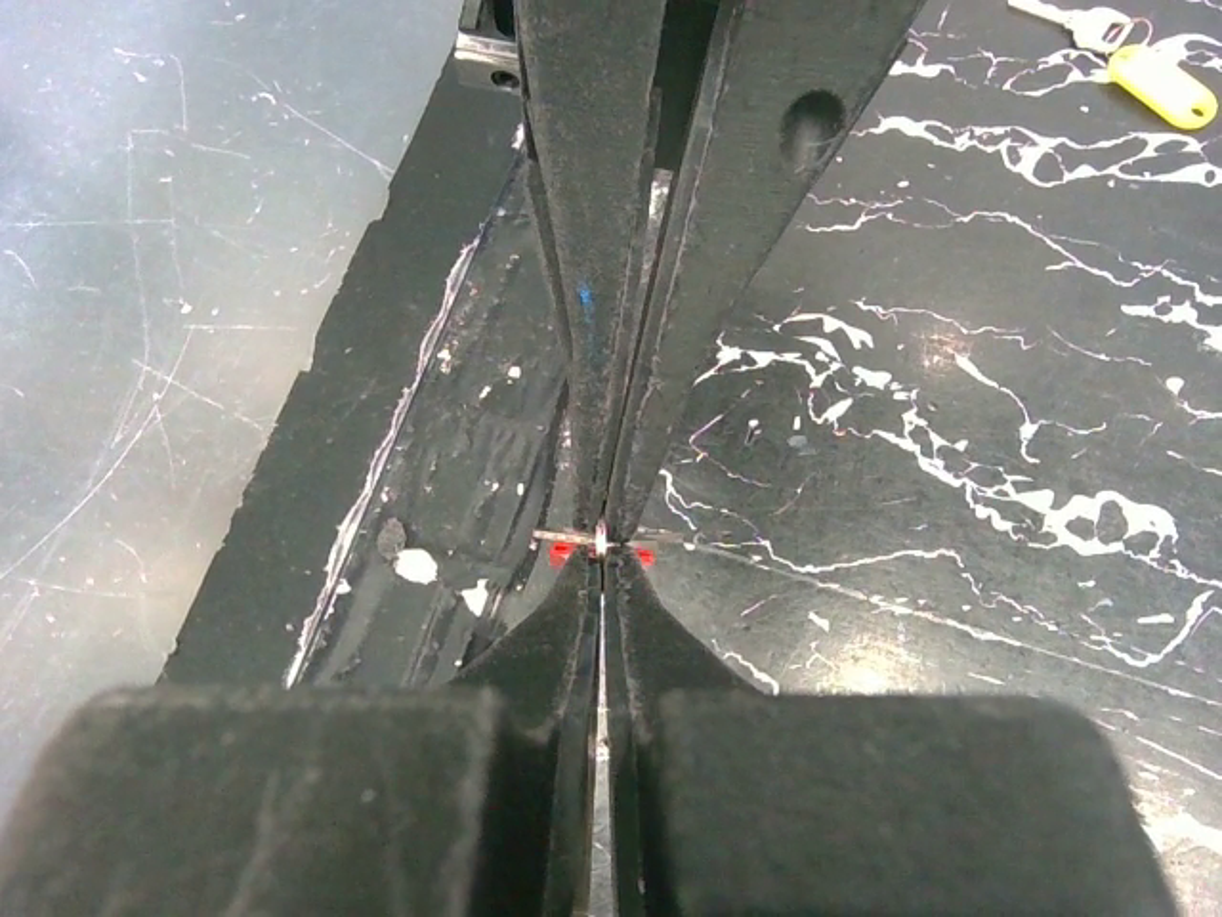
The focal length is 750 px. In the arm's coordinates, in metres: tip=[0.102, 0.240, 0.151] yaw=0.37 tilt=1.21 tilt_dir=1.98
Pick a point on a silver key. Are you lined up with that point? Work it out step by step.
Silver key: pixel (1096, 37)
Spot straight below the gripper: (604, 565)
Gap right in the picture ≈ 0.206 m
Gap up in the picture ≈ 0.262 m
Picture right, in the arm's axes = (cos(yaw), sin(yaw)) = (cos(0.37), sin(0.37)) = (0.932, 0.362)
Picture up, in the arm's axes = (-sin(yaw), cos(yaw)) = (-0.362, 0.932)
Move = gap right · picture right + gap up · picture up = 0.206 · (0.932, 0.362) + 0.262 · (-0.362, 0.932) = (0.097, 0.319) m
New position = tip + move = (0.102, 0.240) + (0.097, 0.319) = (0.199, 0.559) m
Length of the move = √(0.097² + 0.319²) = 0.333 m
Lined up (within 0.02 m)? 0.333 ≥ 0.02, so no
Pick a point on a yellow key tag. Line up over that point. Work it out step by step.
Yellow key tag: pixel (1138, 67)
Spot straight below the gripper: (604, 565)
Gap right in the picture ≈ 0.216 m
Gap up in the picture ≈ 0.240 m
Picture right, in the arm's axes = (cos(yaw), sin(yaw)) = (cos(0.37), sin(0.37)) = (0.932, 0.362)
Picture up, in the arm's axes = (-sin(yaw), cos(yaw)) = (-0.362, 0.932)
Move = gap right · picture right + gap up · picture up = 0.216 · (0.932, 0.362) + 0.240 · (-0.362, 0.932) = (0.114, 0.302) m
New position = tip + move = (0.102, 0.240) + (0.114, 0.302) = (0.216, 0.542) m
Length of the move = √(0.114² + 0.302²) = 0.323 m
Lined up to begin with (within 0.02 m)? 0.323 ≥ 0.02, so no
